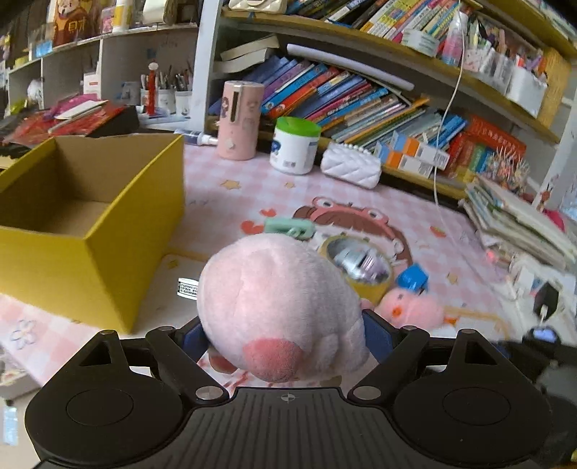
Operator: What's the camera's distance to the spot at (x=136, y=118)? Tell me briefly.
Robot: About 61.0 cm.
Operator: Under 80 cm from the camera, the white quilted pouch? Not visible? Then just say 'not visible'.
Robot: Yes
Operator: Estimate how far from the lens the spot at (x=271, y=71) is. Tell me briefly.
Robot: Maybe 55.2 cm.
Operator: Compute the depth of the open yellow box seen at (x=108, y=231) in camera coordinates. Answer in a sentence. Not visible? Then just say 'not visible'.
Robot: Its depth is about 16.2 cm.
Operator: Point to a pink cylinder, then give the depth in centimetres. Not visible? Then just say 'not visible'.
Robot: (x=239, y=119), 47.6 cm
